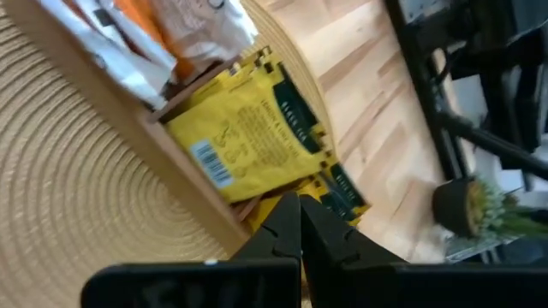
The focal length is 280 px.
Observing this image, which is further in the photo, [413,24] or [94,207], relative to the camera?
[413,24]

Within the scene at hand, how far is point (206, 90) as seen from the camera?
0.148 metres

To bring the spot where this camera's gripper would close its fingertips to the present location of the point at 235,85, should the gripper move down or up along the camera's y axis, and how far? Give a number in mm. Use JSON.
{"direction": "up", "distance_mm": 56}

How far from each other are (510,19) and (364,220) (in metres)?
0.315

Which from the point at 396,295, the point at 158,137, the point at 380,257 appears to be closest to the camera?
the point at 396,295

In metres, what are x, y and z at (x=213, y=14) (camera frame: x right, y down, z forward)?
(-0.032, -0.073, 0.141)

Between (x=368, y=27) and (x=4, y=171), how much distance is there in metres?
0.407

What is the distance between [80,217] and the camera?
0.518ft

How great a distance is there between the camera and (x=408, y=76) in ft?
1.488

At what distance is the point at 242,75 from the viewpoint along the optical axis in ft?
0.475

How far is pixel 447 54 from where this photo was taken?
0.492 m

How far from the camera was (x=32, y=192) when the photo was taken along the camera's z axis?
14.5 cm

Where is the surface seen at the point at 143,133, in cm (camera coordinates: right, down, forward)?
(-7.0, -1.2, 14.5)

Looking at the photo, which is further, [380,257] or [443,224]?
[443,224]

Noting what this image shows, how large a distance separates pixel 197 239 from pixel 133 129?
0.307 feet

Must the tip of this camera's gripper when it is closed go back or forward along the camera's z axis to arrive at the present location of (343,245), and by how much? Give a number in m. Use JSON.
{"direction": "back", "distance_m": 0.044}

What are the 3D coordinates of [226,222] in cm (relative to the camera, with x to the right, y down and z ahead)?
(-3.0, 3.9, 16.7)

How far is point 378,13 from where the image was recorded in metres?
0.405

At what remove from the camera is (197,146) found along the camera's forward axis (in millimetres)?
154

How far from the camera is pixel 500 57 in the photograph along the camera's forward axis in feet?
2.170

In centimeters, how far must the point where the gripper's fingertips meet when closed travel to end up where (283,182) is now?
5.7

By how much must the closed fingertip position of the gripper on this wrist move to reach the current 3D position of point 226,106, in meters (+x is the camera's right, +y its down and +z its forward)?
(-0.036, -0.045, 0.036)

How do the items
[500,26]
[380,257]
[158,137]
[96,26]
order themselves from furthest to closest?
[500,26] > [158,137] > [96,26] > [380,257]

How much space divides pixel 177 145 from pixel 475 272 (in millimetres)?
139

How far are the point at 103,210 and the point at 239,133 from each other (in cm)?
9.6

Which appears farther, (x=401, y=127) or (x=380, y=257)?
(x=401, y=127)

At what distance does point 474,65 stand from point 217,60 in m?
0.783
